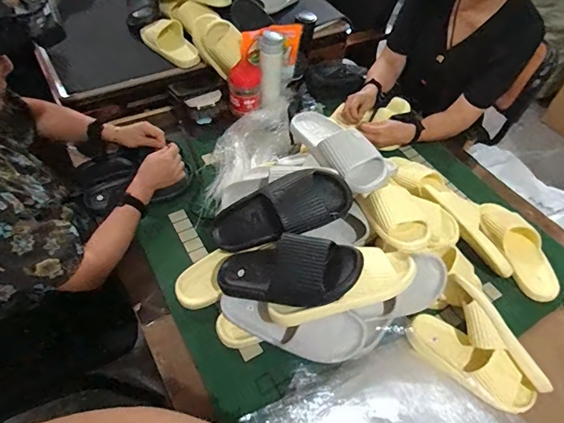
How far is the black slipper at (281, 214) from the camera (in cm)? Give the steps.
Edges: (211, 231), (348, 185)
Actual span parallel to the image plane ≈ 27.4 cm
Span in the image = √((348 - 211)² + (231 - 185)²) = 145 px
Focal length ≈ 410 px
Depth = focal length · actual span / span in the image = 410 · 27.4 / 145 = 77.5 cm
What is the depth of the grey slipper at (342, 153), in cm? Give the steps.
Edges: (298, 113), (383, 185)
Actual span parallel to the image plane ≈ 23.1 cm
Span in the image = √((383 - 298)² + (185 - 113)²) = 111 px
Depth = focal length · actual span / span in the image = 410 · 23.1 / 111 = 85.3 cm
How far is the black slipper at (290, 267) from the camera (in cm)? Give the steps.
Edges: (223, 261), (357, 281)
Actual span parallel to the image plane ≈ 23.8 cm
Span in the image = √((357 - 223)² + (281 - 261)²) = 135 px
Depth = focal length · actual span / span in the image = 410 · 23.8 / 135 = 72.3 cm
